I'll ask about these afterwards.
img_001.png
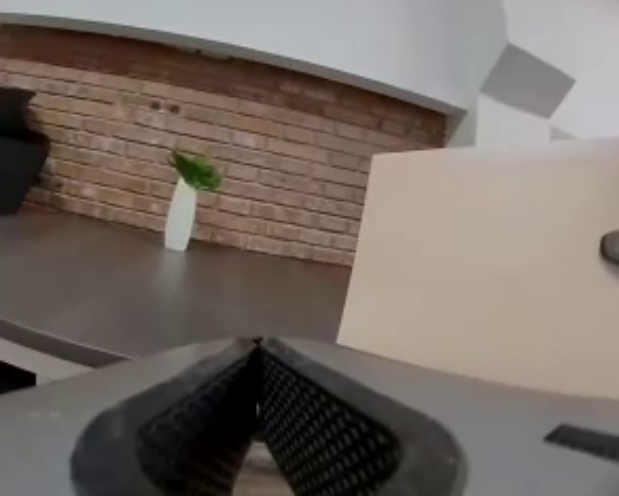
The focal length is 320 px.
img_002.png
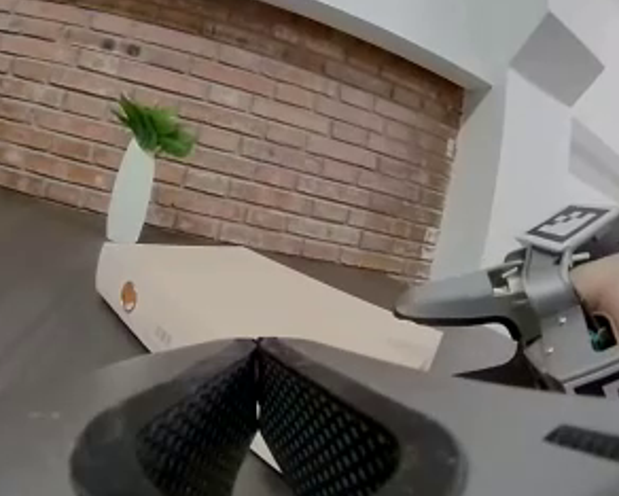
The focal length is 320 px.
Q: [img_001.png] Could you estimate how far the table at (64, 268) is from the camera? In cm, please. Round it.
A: 49cm
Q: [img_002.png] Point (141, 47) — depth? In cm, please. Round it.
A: 66cm
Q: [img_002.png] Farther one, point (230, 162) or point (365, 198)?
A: point (365, 198)
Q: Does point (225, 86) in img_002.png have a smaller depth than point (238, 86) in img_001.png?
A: yes
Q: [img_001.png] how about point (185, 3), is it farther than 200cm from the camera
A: no
